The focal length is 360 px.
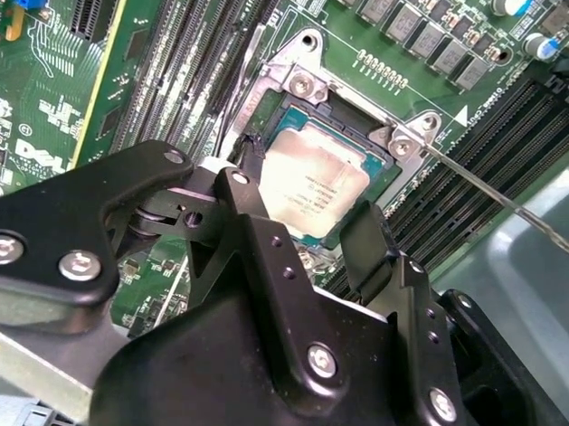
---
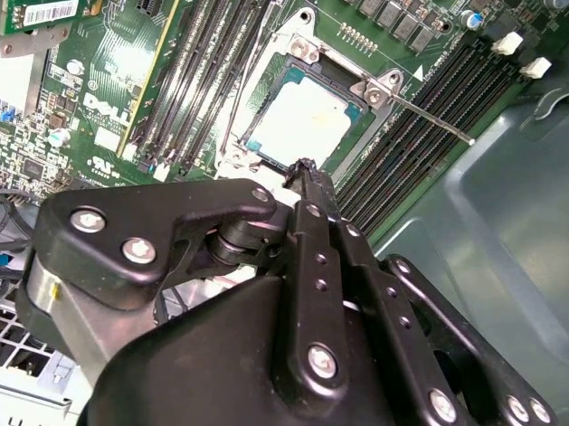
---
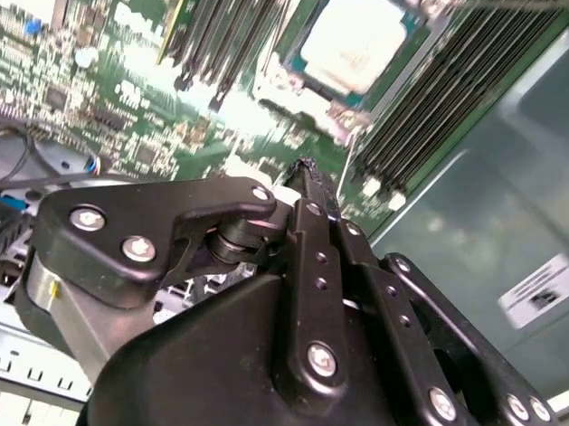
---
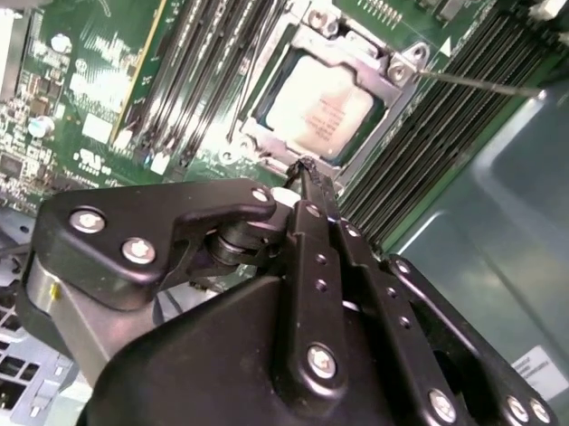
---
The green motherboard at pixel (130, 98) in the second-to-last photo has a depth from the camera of 20.9 centimetres.
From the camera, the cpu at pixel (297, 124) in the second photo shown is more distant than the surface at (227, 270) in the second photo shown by 8.2 centimetres.
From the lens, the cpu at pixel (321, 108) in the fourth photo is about 17.9 centimetres away.
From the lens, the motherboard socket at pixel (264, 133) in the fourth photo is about 18.6 centimetres away.
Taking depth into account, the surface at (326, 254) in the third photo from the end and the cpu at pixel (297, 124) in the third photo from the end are 11.5 centimetres apart.
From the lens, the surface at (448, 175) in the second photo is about 21.9 centimetres away.
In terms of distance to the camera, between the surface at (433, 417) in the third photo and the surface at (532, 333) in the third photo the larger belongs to the surface at (532, 333) in the third photo.
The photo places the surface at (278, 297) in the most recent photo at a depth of 8.7 centimetres.
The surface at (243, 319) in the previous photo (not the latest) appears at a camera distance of 7.4 centimetres.
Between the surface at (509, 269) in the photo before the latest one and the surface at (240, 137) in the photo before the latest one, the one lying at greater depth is the surface at (240, 137) in the photo before the latest one.
